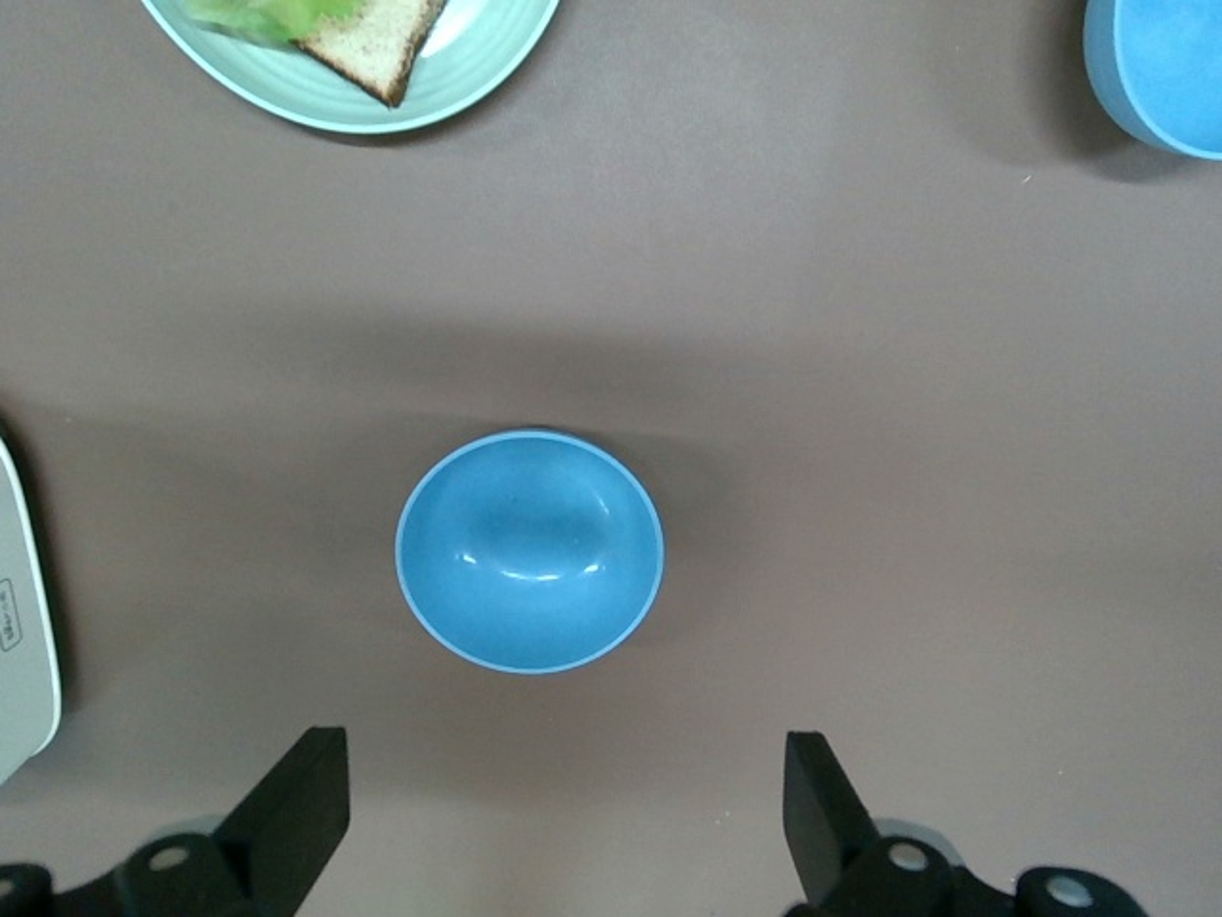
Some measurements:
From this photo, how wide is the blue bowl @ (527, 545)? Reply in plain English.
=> The blue bowl @ (527, 545) is approximately 5.2 inches in width.
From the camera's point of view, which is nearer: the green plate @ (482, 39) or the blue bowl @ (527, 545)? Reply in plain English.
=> Looking at the green plate @ (482, 39) and the blue bowl @ (527, 545), what sits nearer the lens is the green plate.
